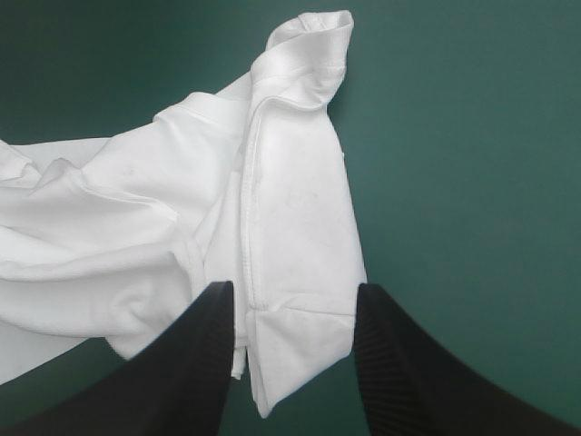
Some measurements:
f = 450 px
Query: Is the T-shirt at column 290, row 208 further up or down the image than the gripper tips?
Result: up
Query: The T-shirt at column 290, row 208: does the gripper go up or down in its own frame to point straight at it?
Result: down
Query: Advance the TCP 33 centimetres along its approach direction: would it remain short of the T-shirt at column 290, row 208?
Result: no
